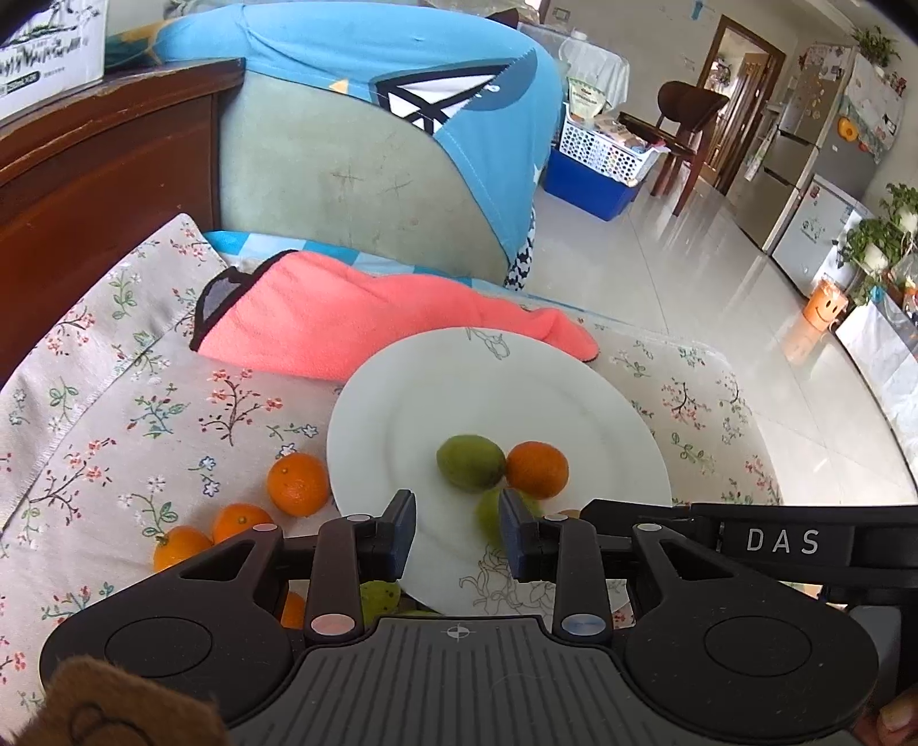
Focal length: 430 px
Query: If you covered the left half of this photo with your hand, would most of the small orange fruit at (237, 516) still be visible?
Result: No.
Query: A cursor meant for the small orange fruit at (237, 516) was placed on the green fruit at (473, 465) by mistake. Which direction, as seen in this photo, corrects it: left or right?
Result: Left.
